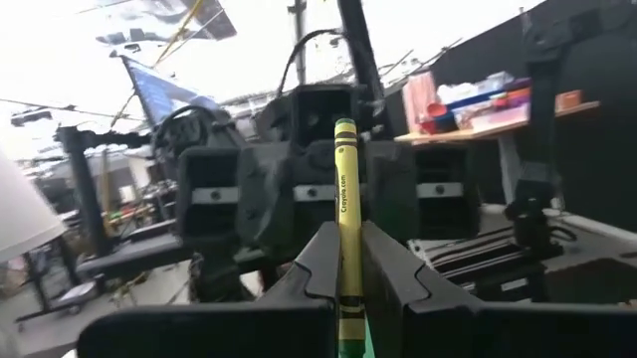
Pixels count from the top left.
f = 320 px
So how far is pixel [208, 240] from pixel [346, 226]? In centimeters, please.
12.8

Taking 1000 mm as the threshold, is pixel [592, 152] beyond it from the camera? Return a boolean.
true

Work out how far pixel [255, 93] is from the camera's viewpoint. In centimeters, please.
381.7

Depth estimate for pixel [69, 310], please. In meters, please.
3.494

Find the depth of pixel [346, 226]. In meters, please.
0.099

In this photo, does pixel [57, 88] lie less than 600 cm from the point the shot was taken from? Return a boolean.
true

